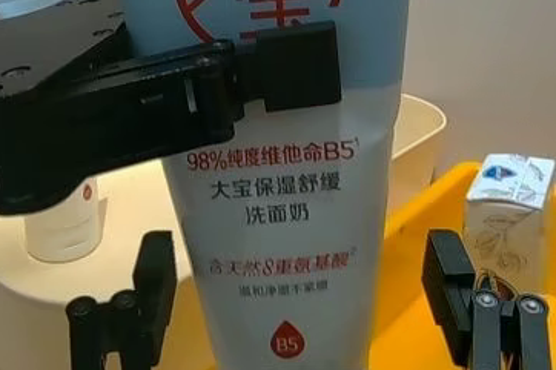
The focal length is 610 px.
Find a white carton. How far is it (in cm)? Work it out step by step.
Location: (509, 198)
Endpoints: (464, 219), (545, 225)
Span in pixels = √((545 − 464)² + (225 − 219)²) = 81 px
Physical span ≈ 3.5 cm
Depth = focal length × physical span ÷ span in pixels = 610 × 3.5 ÷ 81 = 26.4 cm
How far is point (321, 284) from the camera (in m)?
0.162
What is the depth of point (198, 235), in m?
0.160
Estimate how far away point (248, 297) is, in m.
0.163
